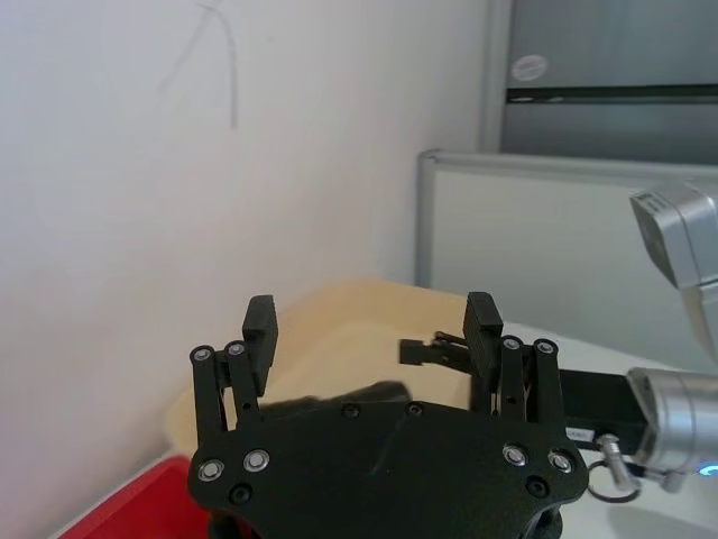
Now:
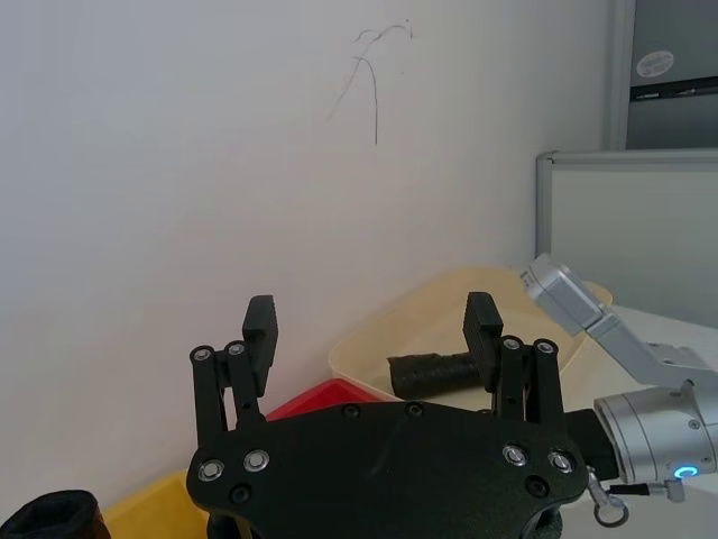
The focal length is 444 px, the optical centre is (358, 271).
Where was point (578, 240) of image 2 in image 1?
[461, 246]
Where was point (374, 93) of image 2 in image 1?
[231, 60]
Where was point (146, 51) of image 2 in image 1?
out of view
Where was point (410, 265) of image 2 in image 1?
[281, 282]
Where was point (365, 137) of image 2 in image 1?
[218, 118]
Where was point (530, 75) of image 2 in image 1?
[416, 64]
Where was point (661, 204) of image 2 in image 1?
[542, 213]
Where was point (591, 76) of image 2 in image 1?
[472, 74]
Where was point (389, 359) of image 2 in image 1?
hidden
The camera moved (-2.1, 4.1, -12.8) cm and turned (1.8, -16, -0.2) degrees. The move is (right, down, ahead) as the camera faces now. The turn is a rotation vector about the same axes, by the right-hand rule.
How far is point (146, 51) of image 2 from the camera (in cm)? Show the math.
Same point in image 1: out of view, so can't triangulate
Depth by eye ≈ 37.9 cm
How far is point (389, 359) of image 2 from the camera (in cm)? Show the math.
Same point in image 1: hidden, so can't triangulate
Depth by eye ≈ 63.7 cm
